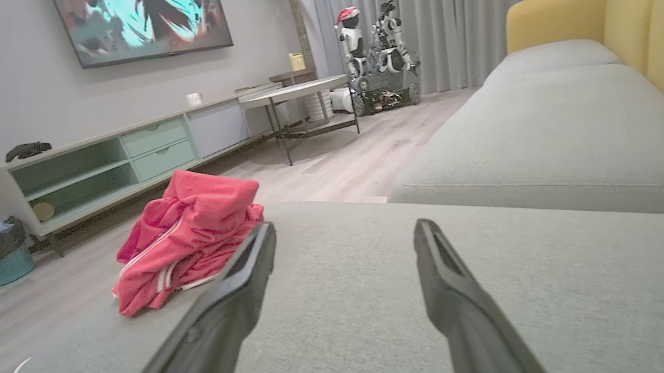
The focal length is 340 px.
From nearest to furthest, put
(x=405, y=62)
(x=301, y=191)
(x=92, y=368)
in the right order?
1. (x=92, y=368)
2. (x=301, y=191)
3. (x=405, y=62)

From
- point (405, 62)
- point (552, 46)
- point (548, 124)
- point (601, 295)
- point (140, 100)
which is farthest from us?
point (405, 62)

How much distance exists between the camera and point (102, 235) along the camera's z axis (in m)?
1.889

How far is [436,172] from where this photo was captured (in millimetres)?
662

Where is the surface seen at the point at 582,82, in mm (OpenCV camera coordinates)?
(728, -303, 981)

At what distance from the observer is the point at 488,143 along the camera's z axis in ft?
2.255

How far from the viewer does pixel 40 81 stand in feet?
6.272

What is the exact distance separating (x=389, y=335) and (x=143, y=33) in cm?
267.6

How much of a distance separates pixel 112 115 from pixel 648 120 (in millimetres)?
2575

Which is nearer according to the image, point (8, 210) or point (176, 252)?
point (176, 252)

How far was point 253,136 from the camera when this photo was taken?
2.774 meters

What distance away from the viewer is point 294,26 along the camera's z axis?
368.7 centimetres

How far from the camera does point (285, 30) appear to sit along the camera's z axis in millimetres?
3577

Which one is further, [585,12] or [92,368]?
[585,12]

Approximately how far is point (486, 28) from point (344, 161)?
2240 mm

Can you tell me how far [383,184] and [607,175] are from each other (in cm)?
112.5

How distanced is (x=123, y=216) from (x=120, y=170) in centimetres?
28.2

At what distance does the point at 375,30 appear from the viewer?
342.5 cm

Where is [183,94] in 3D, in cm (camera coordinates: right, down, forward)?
(-111.4, -68.5, 263.3)

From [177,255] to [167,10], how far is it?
2.621 m

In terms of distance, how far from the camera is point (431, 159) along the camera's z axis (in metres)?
0.709

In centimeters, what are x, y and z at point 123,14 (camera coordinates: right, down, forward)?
(-131.7, -108.5, 222.0)

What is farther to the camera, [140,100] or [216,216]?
[140,100]
